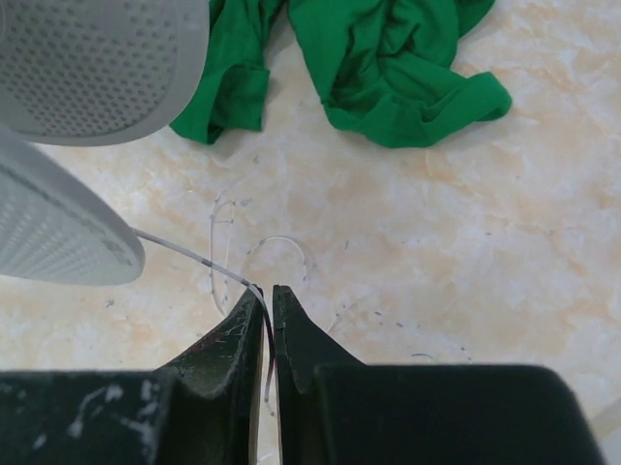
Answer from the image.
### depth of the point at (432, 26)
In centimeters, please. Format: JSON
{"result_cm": 33.7}

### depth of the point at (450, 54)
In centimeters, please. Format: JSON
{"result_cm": 34.6}

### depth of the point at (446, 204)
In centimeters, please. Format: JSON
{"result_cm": 34.4}

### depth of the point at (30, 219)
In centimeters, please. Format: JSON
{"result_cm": 7.1}

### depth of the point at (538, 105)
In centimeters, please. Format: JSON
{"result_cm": 35.3}

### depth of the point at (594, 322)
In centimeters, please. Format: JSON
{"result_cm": 32.4}

